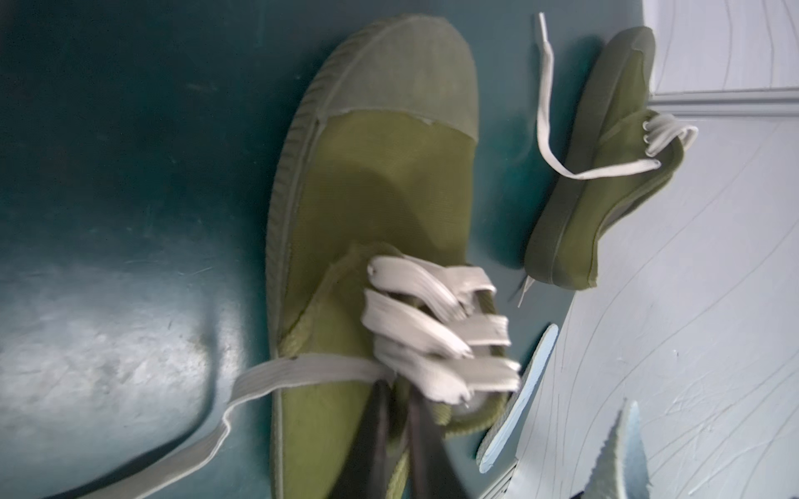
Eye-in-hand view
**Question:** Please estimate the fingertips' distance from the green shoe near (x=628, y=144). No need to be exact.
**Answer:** 28 centimetres

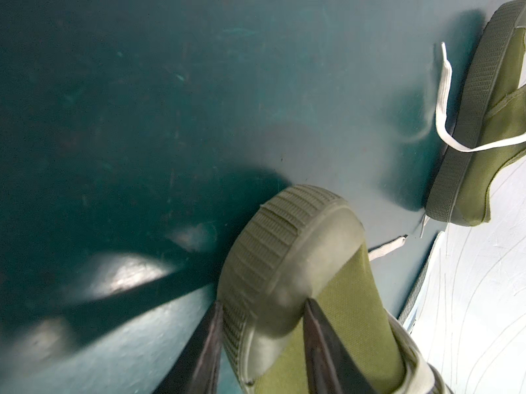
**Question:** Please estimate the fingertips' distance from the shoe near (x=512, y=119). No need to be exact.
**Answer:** 33 centimetres

